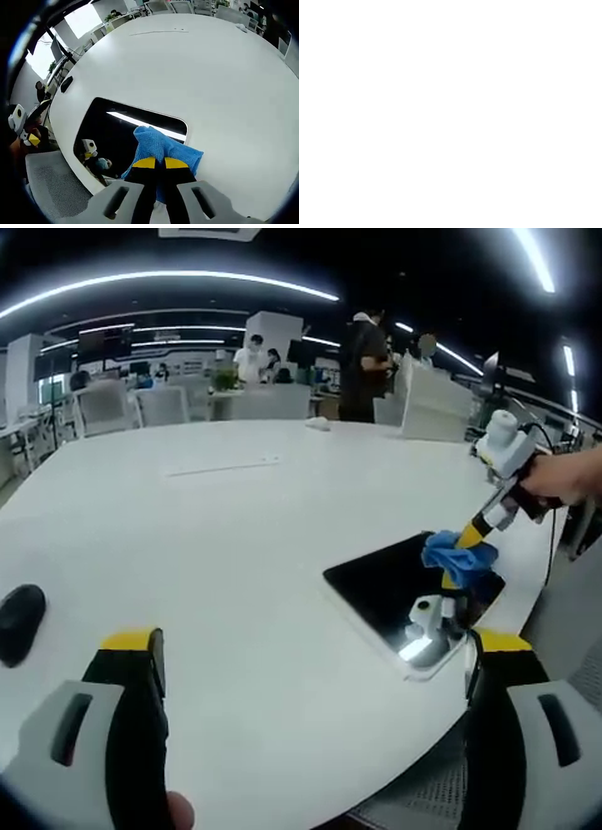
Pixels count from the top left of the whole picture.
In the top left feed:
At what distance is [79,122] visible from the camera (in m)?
0.204

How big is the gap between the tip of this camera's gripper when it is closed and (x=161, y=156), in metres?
0.026

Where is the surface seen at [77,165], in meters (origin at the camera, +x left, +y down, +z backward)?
(0.183, 0.125, -0.156)

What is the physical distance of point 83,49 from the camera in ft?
8.883

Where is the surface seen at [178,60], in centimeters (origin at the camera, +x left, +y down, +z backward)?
(-5.8, -12.6, -20.5)

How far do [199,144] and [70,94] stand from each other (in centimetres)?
46.0

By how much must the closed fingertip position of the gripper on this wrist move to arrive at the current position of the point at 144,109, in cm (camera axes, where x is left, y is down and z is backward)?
(2.8, -6.1, -3.8)

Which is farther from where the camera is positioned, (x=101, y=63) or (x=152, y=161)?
(x=101, y=63)

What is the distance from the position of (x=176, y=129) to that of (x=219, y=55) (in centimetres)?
23.4

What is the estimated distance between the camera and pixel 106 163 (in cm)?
14.1

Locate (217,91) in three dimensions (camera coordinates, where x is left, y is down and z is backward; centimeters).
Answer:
(-11.5, -4.0, -15.2)

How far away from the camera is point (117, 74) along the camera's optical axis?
0.236 meters

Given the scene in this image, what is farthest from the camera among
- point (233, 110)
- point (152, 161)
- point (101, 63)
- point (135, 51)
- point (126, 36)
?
point (126, 36)

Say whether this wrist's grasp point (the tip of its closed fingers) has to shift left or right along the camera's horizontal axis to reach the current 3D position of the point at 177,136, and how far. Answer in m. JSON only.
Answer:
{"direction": "right", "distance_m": 0.020}

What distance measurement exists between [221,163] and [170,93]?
0.145 meters

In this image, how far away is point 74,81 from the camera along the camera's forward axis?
33.6 cm

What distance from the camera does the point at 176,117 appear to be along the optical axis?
0.148 metres

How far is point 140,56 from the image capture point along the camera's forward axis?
0.244 metres

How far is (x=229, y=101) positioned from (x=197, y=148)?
4.14 inches

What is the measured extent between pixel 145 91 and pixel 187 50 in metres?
0.172

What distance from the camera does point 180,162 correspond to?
92 millimetres

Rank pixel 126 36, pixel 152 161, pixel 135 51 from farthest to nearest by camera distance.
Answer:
pixel 126 36
pixel 135 51
pixel 152 161

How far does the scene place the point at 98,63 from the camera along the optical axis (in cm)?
31.6

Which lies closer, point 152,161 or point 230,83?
point 152,161

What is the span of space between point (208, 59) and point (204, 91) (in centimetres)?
10.7

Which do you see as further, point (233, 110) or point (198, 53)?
point (198, 53)

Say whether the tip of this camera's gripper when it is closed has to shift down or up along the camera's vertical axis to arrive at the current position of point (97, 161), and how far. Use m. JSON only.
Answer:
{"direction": "down", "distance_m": 0.036}
